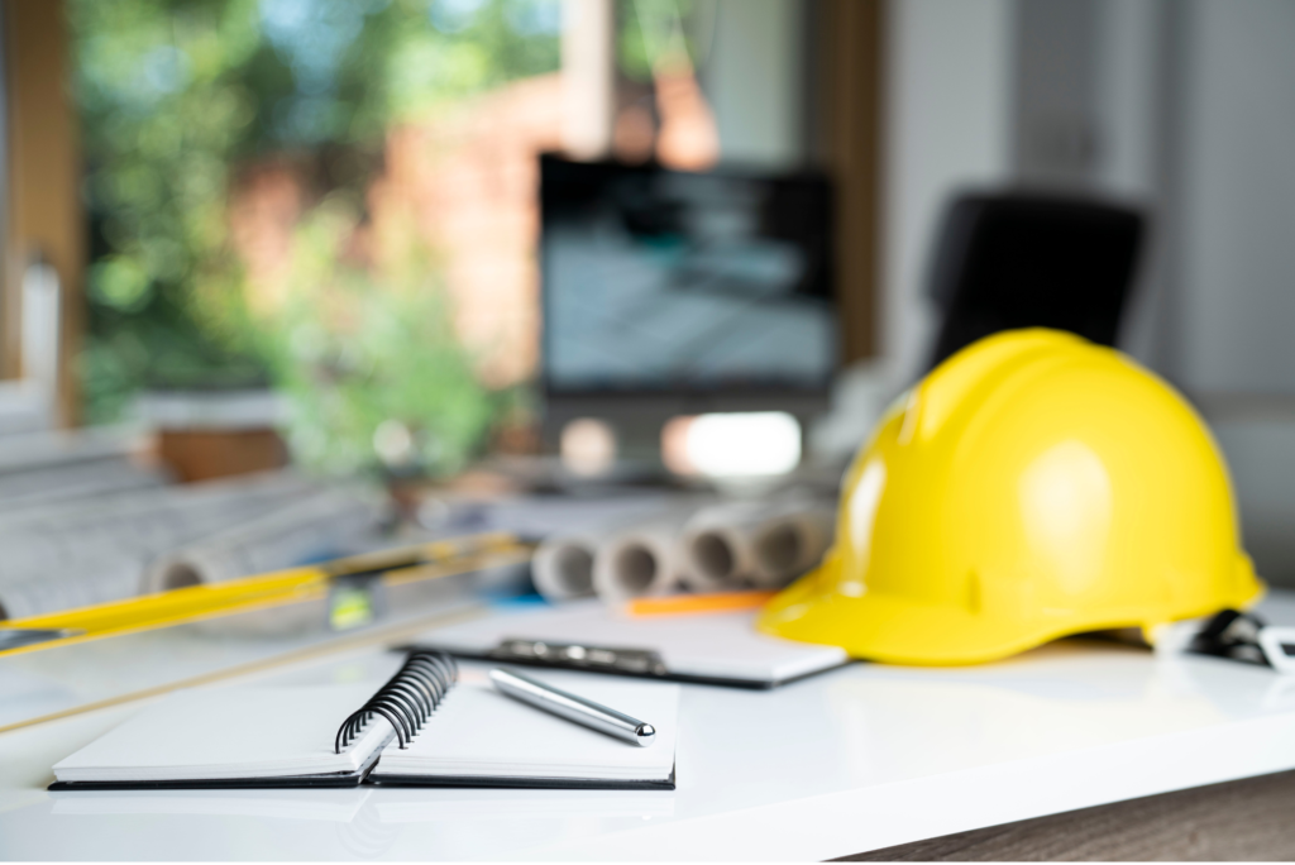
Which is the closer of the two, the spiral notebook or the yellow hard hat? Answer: the spiral notebook
